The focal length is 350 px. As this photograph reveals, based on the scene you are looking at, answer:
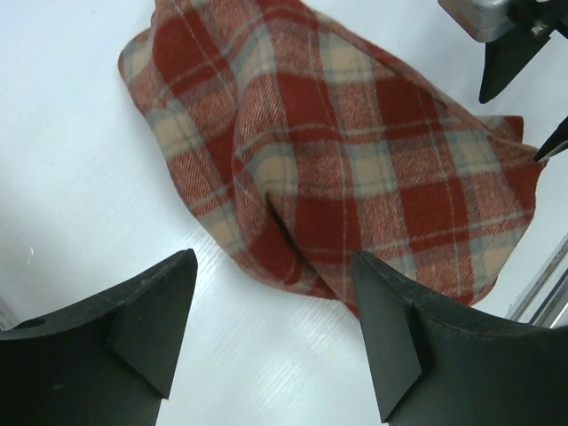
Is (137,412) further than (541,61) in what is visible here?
No

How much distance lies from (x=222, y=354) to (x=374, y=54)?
0.291 meters

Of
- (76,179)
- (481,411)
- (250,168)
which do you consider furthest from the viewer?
(76,179)

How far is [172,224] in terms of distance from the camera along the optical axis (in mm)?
315

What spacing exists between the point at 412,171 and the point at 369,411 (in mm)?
224

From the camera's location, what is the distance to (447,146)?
10.91 inches

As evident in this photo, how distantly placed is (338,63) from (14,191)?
300mm

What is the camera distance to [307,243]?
0.263 meters

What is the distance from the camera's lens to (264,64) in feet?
0.789

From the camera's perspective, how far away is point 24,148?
12.05 inches

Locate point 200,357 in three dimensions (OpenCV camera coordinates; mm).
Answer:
(-78, 126, 312)

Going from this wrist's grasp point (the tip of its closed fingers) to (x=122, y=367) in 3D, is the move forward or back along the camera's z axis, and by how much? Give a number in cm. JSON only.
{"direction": "back", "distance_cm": 6.4}

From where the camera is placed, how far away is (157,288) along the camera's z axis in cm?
10.7

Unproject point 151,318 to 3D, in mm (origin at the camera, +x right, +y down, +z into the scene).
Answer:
(-40, 30, 103)

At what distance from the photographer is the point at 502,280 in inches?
13.31

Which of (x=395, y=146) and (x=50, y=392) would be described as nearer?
(x=50, y=392)

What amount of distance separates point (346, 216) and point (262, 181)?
0.067 meters

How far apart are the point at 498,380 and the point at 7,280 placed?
1.219 ft

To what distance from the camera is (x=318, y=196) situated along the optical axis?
254mm

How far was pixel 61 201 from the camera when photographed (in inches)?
12.09

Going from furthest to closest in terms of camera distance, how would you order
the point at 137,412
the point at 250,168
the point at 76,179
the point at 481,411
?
1. the point at 76,179
2. the point at 250,168
3. the point at 137,412
4. the point at 481,411

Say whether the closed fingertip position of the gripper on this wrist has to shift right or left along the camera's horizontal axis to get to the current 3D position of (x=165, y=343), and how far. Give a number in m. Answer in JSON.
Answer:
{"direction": "left", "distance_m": 0.034}

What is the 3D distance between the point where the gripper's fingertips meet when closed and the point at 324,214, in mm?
113

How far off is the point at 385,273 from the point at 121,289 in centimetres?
8.0

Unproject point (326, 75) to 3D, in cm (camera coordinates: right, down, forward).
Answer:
(3.1, -11.0, 26.7)

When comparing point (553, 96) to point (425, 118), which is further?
point (553, 96)

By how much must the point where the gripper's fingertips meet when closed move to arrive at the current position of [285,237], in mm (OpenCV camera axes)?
(5, -1, 123)
